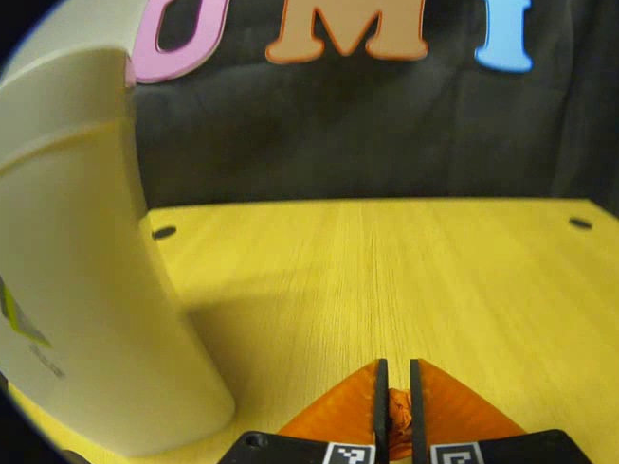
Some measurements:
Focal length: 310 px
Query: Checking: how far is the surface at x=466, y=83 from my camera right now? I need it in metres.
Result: 0.501 metres
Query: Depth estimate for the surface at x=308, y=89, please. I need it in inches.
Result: 21.5 inches
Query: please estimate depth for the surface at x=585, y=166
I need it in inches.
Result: 19.3 inches
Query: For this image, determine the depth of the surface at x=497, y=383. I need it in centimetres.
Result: 17.6 centimetres
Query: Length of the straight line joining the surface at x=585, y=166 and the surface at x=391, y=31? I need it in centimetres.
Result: 59.7 centimetres
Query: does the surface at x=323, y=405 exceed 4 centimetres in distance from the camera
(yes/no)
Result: yes
